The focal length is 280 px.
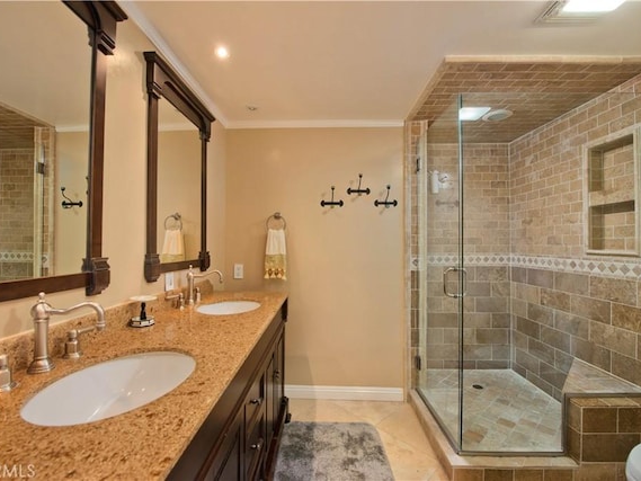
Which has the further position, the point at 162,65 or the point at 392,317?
the point at 392,317

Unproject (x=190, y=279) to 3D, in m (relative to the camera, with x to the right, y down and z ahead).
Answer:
(-0.77, 0.23, 1.66)

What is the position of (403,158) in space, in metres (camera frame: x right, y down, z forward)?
(0.70, -0.69, 2.43)

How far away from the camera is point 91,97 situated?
1020 millimetres

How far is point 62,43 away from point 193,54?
2.35 feet

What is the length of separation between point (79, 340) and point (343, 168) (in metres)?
2.03

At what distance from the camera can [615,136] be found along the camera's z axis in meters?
1.92

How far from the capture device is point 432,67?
173cm

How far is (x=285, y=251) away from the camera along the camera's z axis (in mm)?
2331

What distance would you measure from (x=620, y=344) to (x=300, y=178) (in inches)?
95.4

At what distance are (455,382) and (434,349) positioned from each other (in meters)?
0.28

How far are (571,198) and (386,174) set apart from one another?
1.39 m

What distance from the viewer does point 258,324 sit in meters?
1.26

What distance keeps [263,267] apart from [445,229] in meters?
1.55

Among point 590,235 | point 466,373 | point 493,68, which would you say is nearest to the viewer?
point 493,68

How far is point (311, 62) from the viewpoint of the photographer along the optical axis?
1.63m

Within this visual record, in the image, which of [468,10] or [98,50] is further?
[468,10]

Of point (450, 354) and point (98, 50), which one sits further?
point (450, 354)

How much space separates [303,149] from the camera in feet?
7.92

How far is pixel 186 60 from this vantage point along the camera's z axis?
1.57 metres

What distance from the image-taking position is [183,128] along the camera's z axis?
171 cm

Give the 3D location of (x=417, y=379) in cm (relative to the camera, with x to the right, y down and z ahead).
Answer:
(79, 114, 238)

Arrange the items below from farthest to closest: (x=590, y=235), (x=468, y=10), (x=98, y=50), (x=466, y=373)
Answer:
(x=466, y=373)
(x=590, y=235)
(x=468, y=10)
(x=98, y=50)
